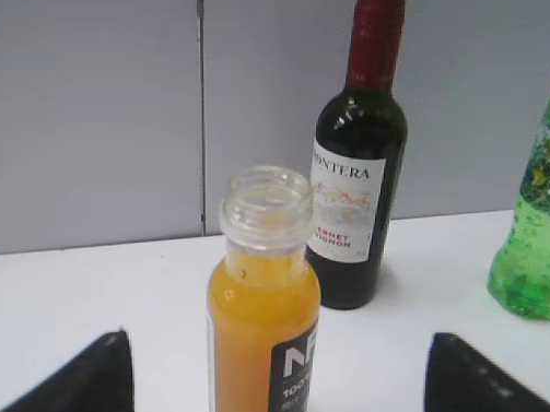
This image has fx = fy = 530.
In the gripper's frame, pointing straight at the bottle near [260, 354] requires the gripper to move down.
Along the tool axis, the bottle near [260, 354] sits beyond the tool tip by 8.2 cm.
